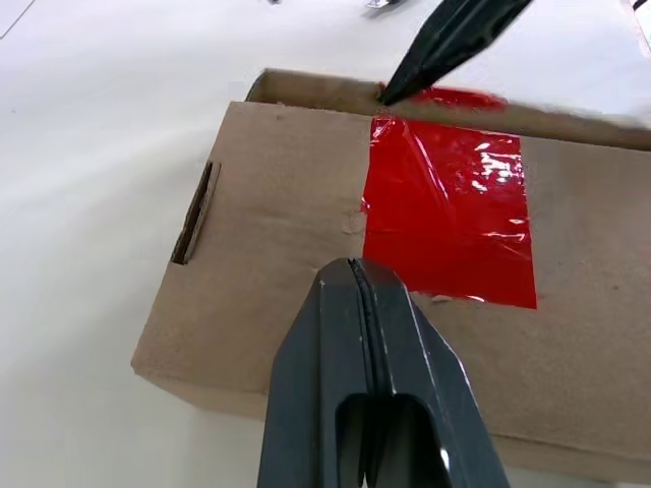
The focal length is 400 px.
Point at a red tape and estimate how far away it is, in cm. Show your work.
Position in the image: (447, 225)
Opposite edges: (362, 200), (529, 222)
Apparent span = √((529 − 362)² + (222 − 200)²) = 168 px
Real span ≈ 4.7 cm
Distance from the camera = focal length × real span ÷ apparent span = 400 × 4.7 ÷ 168 = 11.2 cm
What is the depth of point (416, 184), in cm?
11.7
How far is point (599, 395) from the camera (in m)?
0.087
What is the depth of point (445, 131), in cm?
12.6
